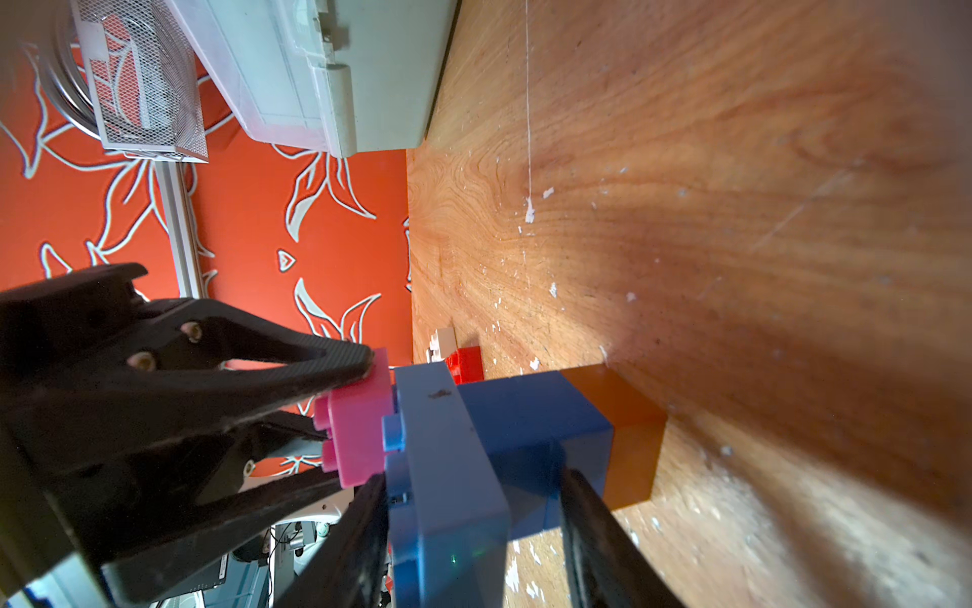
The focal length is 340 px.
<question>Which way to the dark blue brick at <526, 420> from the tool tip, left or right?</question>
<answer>right</answer>
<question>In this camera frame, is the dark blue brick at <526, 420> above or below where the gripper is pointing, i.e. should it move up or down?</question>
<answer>up</answer>
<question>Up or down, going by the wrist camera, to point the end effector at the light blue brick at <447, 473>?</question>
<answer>up</answer>
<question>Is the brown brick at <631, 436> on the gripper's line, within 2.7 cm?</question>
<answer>no</answer>
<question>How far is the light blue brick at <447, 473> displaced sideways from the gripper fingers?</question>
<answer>left: 0.7 cm</answer>
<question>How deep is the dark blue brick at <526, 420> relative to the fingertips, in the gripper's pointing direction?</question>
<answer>around 1.1 cm</answer>
